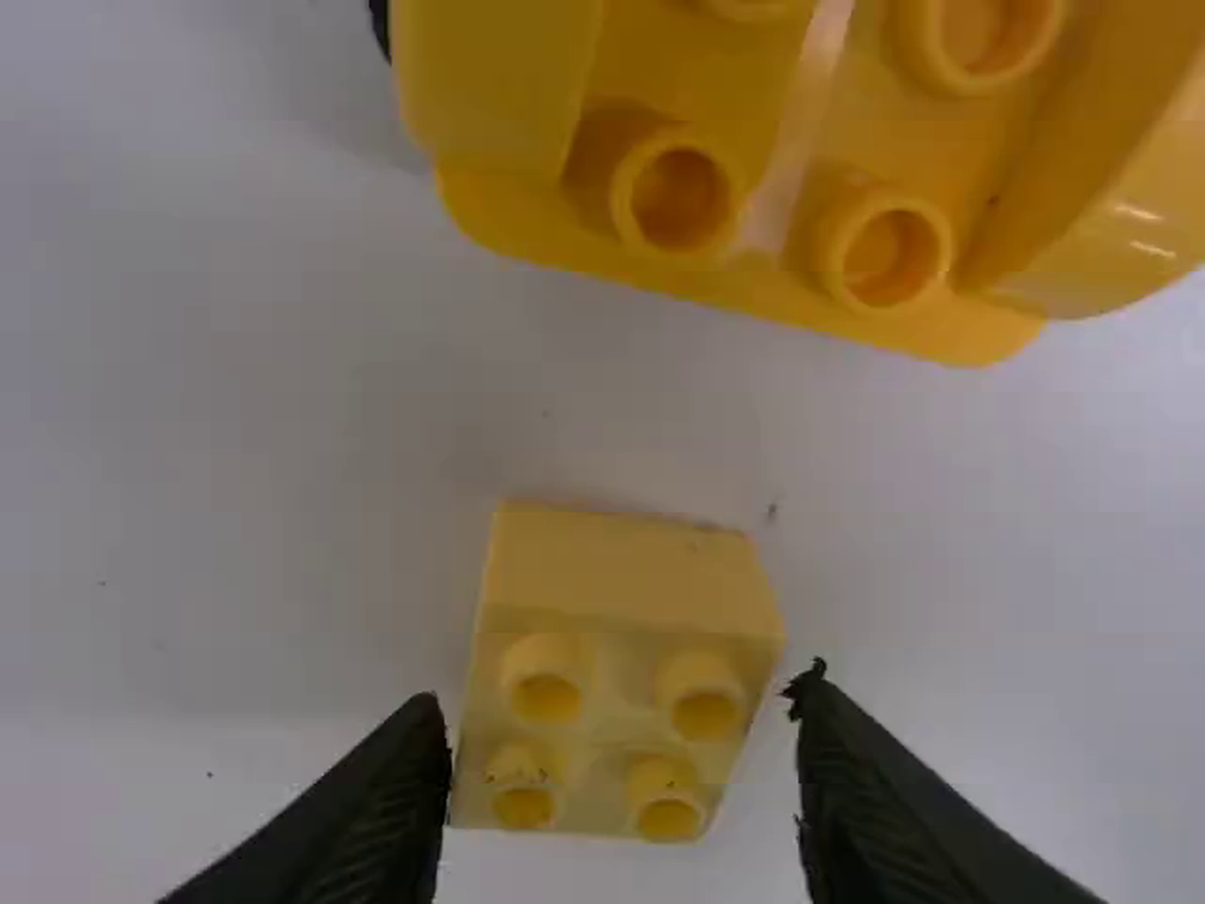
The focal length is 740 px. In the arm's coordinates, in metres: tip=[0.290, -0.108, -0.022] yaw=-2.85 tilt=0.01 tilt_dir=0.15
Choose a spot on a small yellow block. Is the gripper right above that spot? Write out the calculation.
Small yellow block: at (629, 639)
Going straight down, the gripper lands at: (622, 726)
Offset right in the picture ≈ 0.000 m
Offset up in the picture ≈ 0.022 m
Picture right, in the arm's axes = (cos(yaw), sin(yaw)) = (cos(-2.85), sin(-2.85)) = (-0.958, -0.287)
Picture up, in the arm's axes = (-sin(yaw), cos(yaw)) = (0.287, -0.958)
Move = offset right × picture right + offset up × picture up = 0.000 × (-0.958, -0.287) + 0.022 × (0.287, -0.958) = (0.006, -0.021) m
New position = tip + move = (0.290, -0.108) + (0.006, -0.021) = (0.296, -0.129) m
Distance to move = √(0.006² + (-0.021)²) = 0.022 m
Lined up (within 0.02 m)? 0.022 ≥ 0.02, so no
